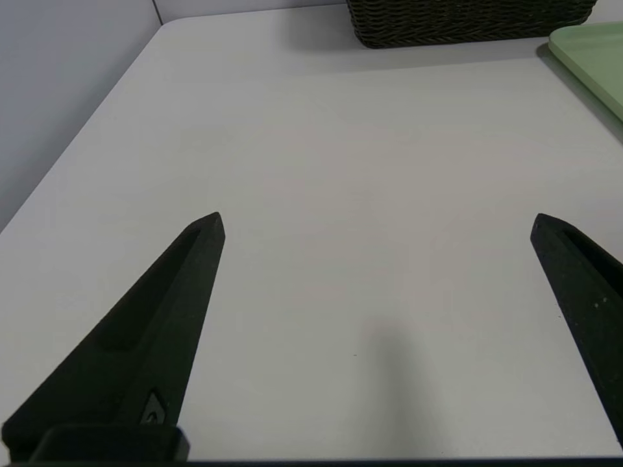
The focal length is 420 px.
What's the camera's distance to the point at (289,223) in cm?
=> Estimated at 26.4 centimetres.
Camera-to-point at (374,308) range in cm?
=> The depth is 21.0 centimetres.
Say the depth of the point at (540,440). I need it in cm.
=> Around 15.5 centimetres.
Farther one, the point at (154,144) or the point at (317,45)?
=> That's the point at (317,45).
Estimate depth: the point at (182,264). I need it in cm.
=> Close to 9.8 centimetres.
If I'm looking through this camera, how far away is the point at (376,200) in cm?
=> Depth: 26.7 centimetres.
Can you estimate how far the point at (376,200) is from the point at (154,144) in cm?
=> 19.7 centimetres or so.
